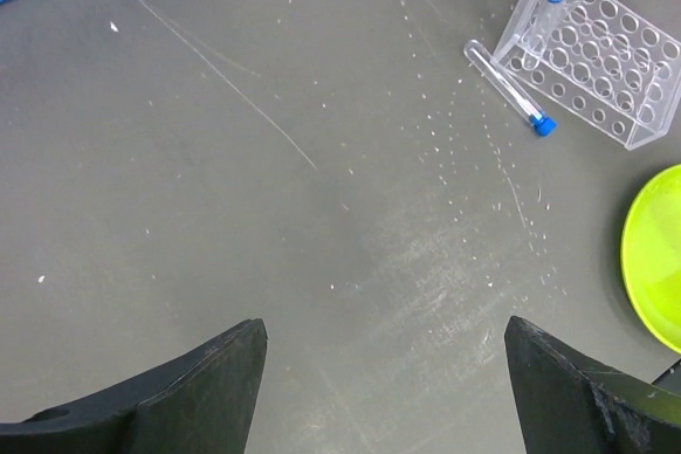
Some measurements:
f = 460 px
the blue cap @ (x=544, y=125) sideways distance from gripper (millimeters; positive means right) = 117
approach-axis distance from the gripper tips to the blue cap @ (x=544, y=125) (millimeters) = 215
